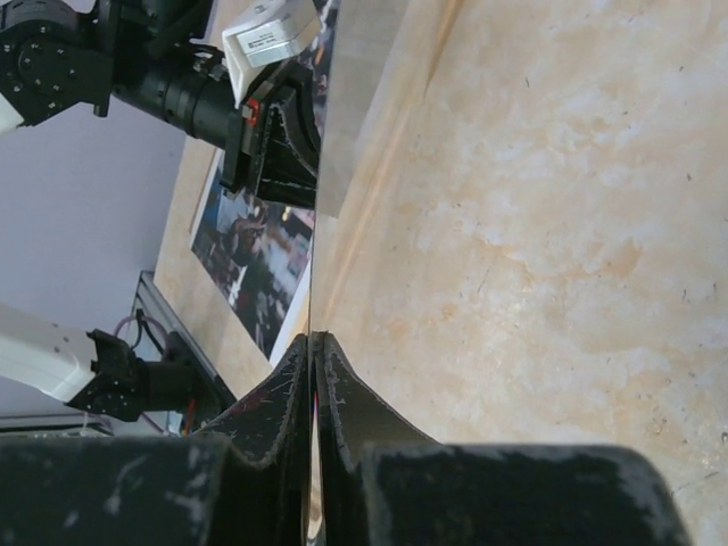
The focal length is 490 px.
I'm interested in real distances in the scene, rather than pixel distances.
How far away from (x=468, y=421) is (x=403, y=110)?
0.759ft

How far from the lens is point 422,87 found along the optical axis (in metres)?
0.37

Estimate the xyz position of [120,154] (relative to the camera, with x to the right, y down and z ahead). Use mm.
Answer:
(-391, -190, 759)

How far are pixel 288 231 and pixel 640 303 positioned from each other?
1.066ft

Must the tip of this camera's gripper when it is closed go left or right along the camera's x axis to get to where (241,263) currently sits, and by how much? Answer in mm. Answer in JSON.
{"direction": "left", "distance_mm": 126}

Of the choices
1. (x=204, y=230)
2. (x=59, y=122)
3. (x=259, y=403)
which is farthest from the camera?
(x=59, y=122)

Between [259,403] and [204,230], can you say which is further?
[204,230]

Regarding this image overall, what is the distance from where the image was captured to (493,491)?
0.105 feet

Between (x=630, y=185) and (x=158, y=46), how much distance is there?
1.030ft

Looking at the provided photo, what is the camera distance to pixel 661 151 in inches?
9.80

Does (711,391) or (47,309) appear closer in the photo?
(711,391)

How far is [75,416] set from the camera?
84.6 centimetres

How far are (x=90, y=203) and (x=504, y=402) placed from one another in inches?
28.52

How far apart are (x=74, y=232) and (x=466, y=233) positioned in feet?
2.26

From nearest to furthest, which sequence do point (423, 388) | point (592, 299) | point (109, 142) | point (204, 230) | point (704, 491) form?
point (704, 491) → point (592, 299) → point (423, 388) → point (204, 230) → point (109, 142)

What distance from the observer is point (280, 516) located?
0.163 ft

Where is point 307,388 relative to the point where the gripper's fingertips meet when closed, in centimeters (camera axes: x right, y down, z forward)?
(0.3, 0.2, -4.7)

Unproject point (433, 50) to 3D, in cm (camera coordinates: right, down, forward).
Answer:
(5.1, -16.4, 36.8)

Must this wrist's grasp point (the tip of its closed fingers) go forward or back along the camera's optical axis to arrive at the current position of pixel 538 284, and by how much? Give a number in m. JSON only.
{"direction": "forward", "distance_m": 0.140}

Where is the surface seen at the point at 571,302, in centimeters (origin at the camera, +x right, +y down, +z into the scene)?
(11.1, 1.6, 27.3)

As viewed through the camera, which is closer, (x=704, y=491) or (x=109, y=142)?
(x=704, y=491)

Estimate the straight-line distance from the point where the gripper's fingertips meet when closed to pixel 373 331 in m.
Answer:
0.24

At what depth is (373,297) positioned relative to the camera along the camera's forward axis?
0.39 m

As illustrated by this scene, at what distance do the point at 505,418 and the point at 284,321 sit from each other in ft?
0.80

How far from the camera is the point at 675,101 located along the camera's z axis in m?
0.25

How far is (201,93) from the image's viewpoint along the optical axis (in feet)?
1.14

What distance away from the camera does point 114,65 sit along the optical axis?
33.6cm
